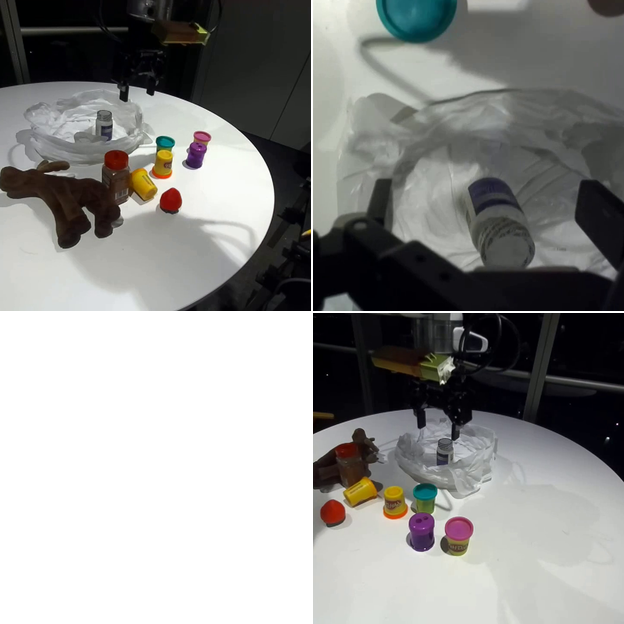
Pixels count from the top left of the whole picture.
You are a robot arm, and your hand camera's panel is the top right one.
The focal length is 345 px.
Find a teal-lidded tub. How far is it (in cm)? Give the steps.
Position in the image: (416, 5)
Opposite edges: (376, 8), (456, 8)
Apparent span = 456 - 376 = 80 px
Real span ≈ 5.0 cm
Depth = focal length * real span / apparent span = 345 * 5.0 / 80 = 21.6 cm
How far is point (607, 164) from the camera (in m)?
0.294
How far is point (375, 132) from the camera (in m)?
0.265
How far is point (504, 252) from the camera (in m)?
0.249
